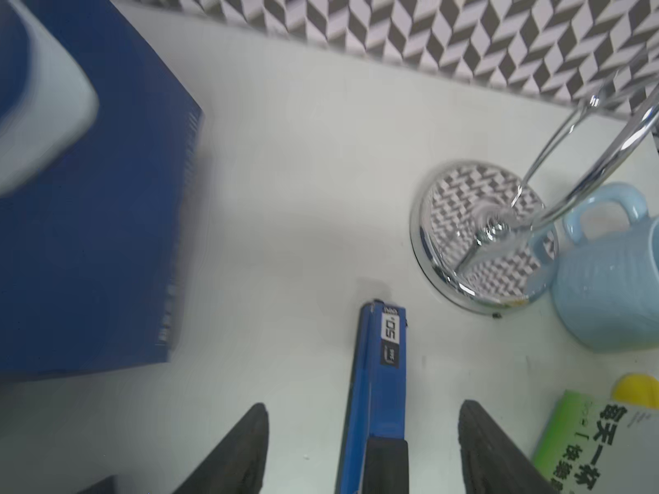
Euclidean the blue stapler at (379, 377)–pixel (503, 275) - 16 cm
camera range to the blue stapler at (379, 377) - 18 cm
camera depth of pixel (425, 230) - 26 cm
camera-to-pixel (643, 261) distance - 19 cm
